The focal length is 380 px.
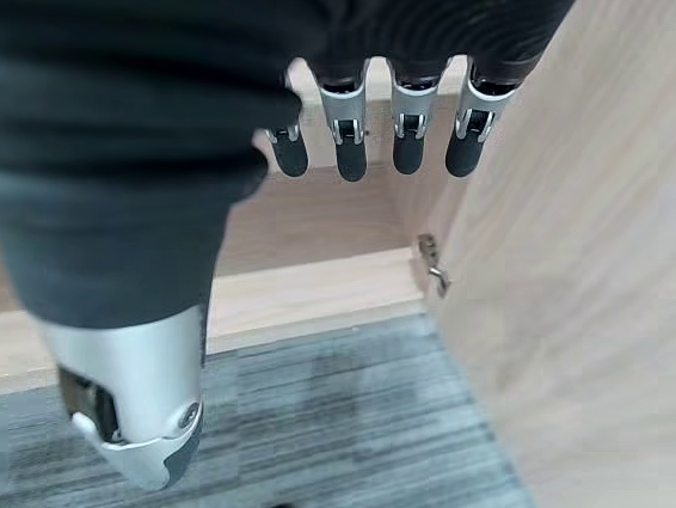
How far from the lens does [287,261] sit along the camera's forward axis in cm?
70.5

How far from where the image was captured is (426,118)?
0.161 m

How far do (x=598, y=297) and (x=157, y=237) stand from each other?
389 millimetres

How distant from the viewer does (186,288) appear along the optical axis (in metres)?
0.070

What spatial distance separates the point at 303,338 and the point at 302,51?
63.9 cm

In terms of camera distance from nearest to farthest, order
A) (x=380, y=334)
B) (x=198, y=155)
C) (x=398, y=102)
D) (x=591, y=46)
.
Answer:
(x=198, y=155)
(x=398, y=102)
(x=591, y=46)
(x=380, y=334)

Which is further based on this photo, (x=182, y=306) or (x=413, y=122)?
(x=413, y=122)

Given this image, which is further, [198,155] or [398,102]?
[398,102]

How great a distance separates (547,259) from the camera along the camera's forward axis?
382 mm

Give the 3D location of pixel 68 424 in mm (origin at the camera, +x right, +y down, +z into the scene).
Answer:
(-426, 270, 579)

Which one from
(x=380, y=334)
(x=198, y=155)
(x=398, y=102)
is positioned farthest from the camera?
(x=380, y=334)

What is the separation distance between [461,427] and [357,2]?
0.653 meters

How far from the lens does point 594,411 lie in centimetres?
38.2

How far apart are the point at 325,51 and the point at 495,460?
25.82 inches

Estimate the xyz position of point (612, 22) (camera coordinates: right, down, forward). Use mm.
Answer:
(195, -165, 268)

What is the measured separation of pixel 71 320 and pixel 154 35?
4.7 cm

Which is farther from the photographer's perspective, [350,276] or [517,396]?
[350,276]

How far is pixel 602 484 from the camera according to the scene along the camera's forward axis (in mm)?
397

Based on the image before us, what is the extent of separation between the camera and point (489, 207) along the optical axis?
44.1 centimetres

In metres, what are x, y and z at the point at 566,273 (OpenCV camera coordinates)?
(0.222, 0.019, 0.367)

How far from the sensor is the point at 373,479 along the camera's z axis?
55.4cm

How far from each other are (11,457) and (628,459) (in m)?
0.809

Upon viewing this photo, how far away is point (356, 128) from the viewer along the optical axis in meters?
0.161
